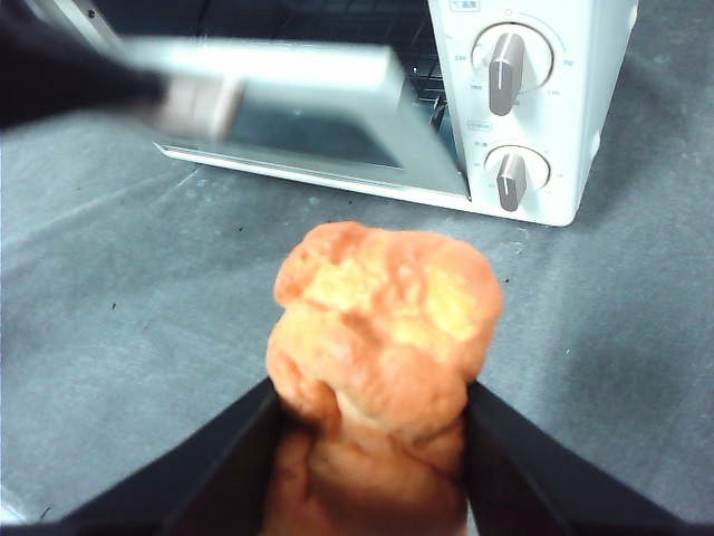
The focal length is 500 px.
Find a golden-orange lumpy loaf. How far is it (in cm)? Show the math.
Location: (380, 340)
Opposite edges: (269, 373), (465, 397)
Span in pixels = √((465 - 269)² + (397 - 373)²) = 197 px
Physical span ≈ 3.8 cm
Depth = focal length × physical span / span in pixels = 500 × 3.8 / 197 = 9.6 cm
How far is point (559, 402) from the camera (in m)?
0.293
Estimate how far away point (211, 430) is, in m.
0.092
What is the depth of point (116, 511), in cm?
6.9
